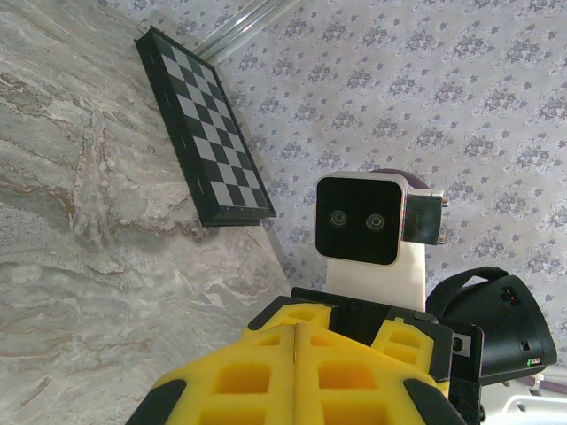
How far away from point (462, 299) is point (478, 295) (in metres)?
0.010

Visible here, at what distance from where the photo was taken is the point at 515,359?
201 mm

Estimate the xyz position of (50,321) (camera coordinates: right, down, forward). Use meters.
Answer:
(-0.197, 0.090, 0.284)

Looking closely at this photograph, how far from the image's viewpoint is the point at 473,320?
212mm

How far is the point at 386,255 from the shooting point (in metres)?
0.165

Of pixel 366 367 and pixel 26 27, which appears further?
pixel 26 27

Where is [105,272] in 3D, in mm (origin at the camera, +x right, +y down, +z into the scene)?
(-184, 60, 350)

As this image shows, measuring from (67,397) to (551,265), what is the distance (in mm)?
713

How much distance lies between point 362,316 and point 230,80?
763mm

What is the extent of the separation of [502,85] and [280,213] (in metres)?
0.490

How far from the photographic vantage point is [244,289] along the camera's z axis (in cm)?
54.3

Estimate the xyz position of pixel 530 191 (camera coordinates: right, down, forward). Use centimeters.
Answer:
(42.6, -3.8, 60.4)

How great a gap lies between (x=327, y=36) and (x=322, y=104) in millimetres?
139

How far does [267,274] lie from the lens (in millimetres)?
631

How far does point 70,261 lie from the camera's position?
12.69 inches

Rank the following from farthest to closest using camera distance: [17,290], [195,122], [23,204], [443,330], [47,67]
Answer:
[195,122] > [47,67] > [23,204] > [17,290] > [443,330]

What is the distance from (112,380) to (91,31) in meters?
0.479

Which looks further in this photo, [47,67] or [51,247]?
[47,67]

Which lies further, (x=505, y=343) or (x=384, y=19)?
(x=384, y=19)

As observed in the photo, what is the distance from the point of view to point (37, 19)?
0.424m

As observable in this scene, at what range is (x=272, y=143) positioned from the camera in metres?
0.781

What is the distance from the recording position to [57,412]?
10.28 inches

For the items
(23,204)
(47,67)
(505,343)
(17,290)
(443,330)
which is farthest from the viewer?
(47,67)
